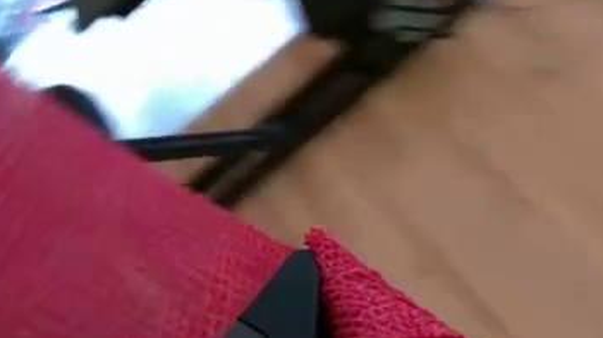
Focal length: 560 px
camera range to the surface at (511, 247): 49.2 cm
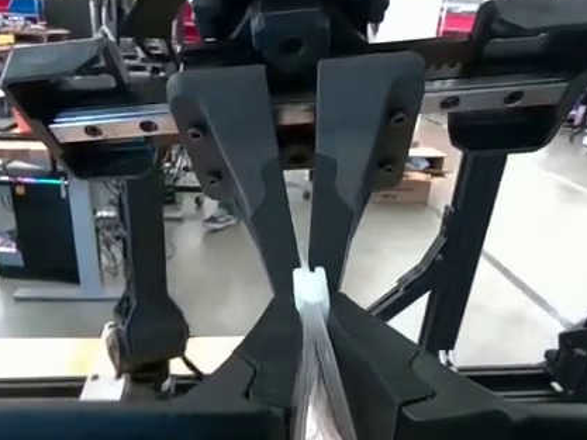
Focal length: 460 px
camera range to the surface at (304, 78): 14.9 cm
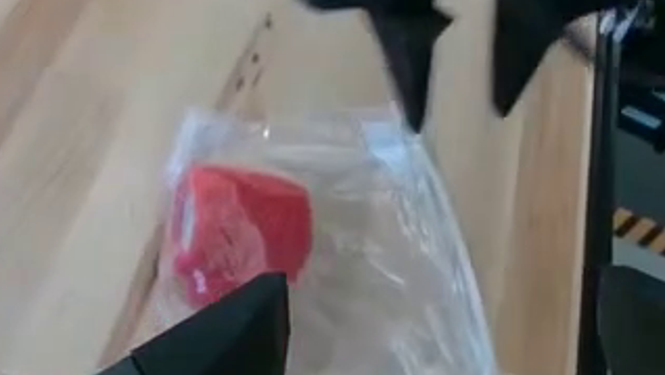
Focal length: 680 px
camera range to the surface at (473, 45): 44.8 cm
